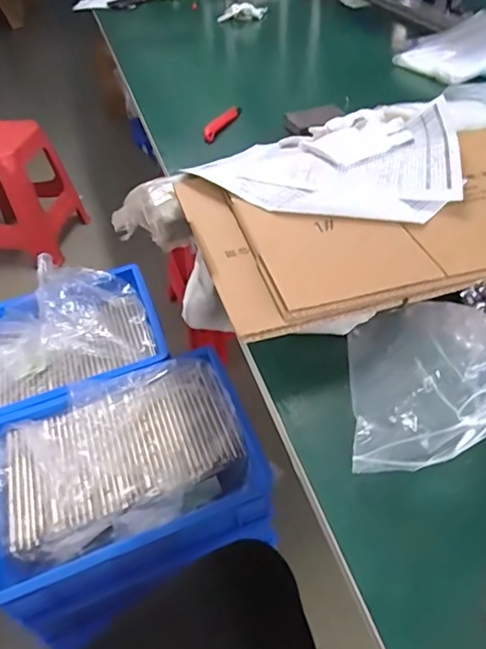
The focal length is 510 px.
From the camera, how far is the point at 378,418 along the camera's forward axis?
43.4cm

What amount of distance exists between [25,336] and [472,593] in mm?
873

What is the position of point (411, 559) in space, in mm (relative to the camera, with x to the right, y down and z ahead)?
(120, 165, 372)

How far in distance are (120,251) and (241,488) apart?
1.461 meters

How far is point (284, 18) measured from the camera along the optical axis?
1578 mm

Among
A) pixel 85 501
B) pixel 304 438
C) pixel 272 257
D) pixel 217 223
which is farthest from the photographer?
pixel 85 501

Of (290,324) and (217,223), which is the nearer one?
(290,324)

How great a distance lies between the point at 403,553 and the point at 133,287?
0.864 metres

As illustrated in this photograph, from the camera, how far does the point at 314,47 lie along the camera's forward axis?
5.498 ft

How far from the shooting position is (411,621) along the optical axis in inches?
13.65

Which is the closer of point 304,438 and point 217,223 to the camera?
point 304,438

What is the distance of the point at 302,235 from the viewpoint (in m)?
0.534

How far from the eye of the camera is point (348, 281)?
51.3 centimetres

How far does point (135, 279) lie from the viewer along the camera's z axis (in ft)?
3.682

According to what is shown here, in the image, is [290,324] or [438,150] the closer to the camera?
[290,324]

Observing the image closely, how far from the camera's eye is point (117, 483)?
80.6cm

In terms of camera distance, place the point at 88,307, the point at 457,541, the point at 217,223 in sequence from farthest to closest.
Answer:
the point at 88,307
the point at 217,223
the point at 457,541

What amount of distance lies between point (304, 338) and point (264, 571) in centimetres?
27.4

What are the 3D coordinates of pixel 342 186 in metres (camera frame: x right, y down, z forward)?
(0.119, -0.165, 0.588)

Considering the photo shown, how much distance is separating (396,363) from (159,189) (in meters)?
0.386

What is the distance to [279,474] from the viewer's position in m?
0.873

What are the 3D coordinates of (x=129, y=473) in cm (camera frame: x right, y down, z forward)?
(-17.5, 22.7, 80.9)
